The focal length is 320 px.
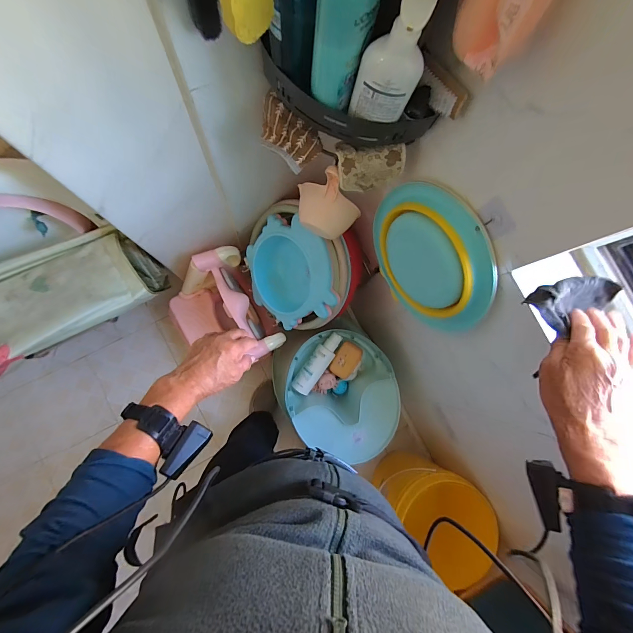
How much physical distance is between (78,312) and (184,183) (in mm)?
478

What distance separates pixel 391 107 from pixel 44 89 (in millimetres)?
451

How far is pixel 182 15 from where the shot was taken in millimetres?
379

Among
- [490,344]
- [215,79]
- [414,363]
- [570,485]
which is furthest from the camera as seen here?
[414,363]

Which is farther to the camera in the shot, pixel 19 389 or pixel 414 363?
pixel 19 389

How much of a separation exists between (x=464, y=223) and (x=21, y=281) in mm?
1094

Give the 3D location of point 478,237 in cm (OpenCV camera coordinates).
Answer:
(26.4, -12.8, 51.3)

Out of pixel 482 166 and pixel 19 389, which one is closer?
pixel 482 166

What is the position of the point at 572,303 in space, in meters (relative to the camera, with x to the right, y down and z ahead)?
(0.335, -0.017, 0.414)

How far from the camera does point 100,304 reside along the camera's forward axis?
872 millimetres

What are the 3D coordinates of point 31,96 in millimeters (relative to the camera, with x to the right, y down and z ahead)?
(-366, -282, 406)

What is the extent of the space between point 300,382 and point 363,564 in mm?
818

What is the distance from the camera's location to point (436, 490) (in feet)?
4.028

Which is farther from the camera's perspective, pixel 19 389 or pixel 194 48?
pixel 19 389

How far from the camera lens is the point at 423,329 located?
2.817 ft

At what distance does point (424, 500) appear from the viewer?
124.8 cm

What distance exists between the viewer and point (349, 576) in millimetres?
213

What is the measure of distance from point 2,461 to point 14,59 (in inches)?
60.41

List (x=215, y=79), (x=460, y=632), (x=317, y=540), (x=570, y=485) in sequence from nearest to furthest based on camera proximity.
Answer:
(x=460, y=632)
(x=317, y=540)
(x=570, y=485)
(x=215, y=79)

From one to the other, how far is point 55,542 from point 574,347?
0.565m

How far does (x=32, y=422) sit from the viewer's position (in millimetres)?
1291

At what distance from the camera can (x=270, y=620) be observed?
175mm

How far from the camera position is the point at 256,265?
1.009 metres
